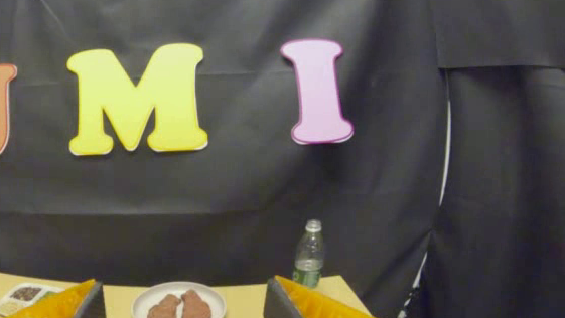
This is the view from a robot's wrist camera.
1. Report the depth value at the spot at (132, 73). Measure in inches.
Maybe 28.6 inches.
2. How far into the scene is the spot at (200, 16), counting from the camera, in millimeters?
772 millimeters, roughly.
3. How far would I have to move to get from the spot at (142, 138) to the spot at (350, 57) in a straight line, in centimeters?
~62.5 centimeters
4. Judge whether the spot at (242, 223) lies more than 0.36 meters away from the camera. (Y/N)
Y.
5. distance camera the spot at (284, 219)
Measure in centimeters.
Its depth is about 85.9 centimeters.
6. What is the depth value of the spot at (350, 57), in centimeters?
I'd estimate 86.9 centimeters.
